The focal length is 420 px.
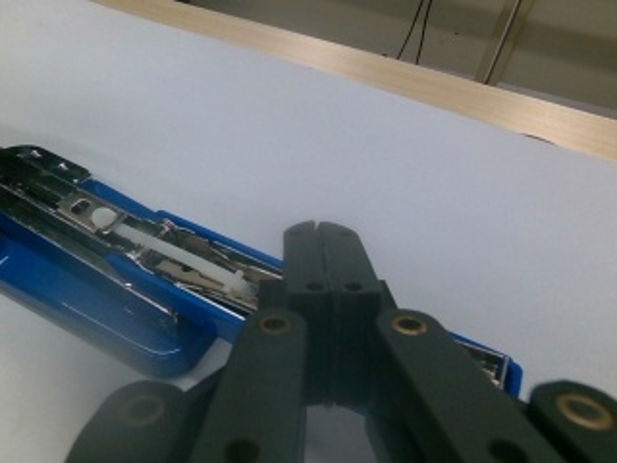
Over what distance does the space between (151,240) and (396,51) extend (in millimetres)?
1327

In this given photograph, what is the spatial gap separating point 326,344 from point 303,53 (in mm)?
333

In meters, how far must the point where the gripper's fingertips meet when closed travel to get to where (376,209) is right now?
0.09

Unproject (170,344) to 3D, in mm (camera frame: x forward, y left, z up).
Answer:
(126, 42, -35)

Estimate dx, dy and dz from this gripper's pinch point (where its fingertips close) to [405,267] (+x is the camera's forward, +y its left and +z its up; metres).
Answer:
(0.058, -0.037, -0.008)

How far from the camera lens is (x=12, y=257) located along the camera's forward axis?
14.3 centimetres

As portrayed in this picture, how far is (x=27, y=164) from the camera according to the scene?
14.6 centimetres

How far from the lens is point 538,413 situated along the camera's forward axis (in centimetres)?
5.3

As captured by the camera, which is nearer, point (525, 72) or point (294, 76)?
point (294, 76)

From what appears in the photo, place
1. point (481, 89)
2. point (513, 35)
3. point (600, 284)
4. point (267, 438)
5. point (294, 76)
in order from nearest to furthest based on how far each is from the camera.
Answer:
point (267, 438), point (600, 284), point (294, 76), point (481, 89), point (513, 35)

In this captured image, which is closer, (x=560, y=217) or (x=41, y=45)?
(x=560, y=217)

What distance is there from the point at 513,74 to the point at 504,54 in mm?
64

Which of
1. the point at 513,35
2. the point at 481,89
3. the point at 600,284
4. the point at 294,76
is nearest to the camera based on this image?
the point at 600,284

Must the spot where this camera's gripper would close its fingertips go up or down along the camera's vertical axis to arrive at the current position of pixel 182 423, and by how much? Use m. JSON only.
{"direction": "down", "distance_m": 0.017}

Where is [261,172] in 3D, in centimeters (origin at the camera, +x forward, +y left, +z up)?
(20.5, 2.3, 2.9)

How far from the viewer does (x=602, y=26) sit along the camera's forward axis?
1.10m

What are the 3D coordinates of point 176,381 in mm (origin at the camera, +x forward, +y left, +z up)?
(129, 42, -47)

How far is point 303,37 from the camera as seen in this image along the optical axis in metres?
0.39

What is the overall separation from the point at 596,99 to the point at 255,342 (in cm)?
143.7

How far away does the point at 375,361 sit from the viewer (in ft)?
0.23

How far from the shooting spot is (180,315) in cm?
12.5

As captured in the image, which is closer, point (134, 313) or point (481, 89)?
point (134, 313)

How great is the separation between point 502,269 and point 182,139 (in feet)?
0.54

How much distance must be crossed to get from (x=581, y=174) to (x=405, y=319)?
0.20m

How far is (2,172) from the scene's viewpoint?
0.476 ft

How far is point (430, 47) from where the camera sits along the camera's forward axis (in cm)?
128.4

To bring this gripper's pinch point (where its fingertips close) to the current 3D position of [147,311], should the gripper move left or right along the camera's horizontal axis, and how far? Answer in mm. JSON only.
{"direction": "left", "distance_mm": 52}
